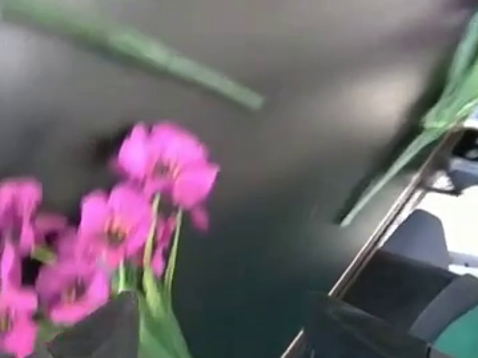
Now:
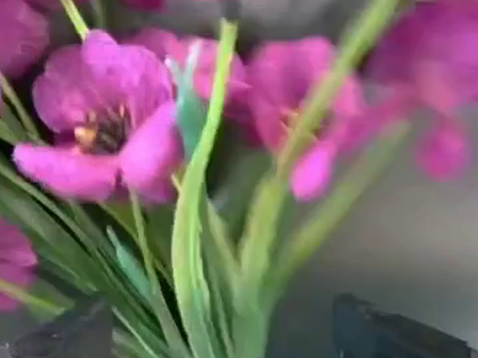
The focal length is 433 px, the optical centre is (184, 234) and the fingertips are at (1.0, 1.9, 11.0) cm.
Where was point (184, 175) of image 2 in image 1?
[118, 278]
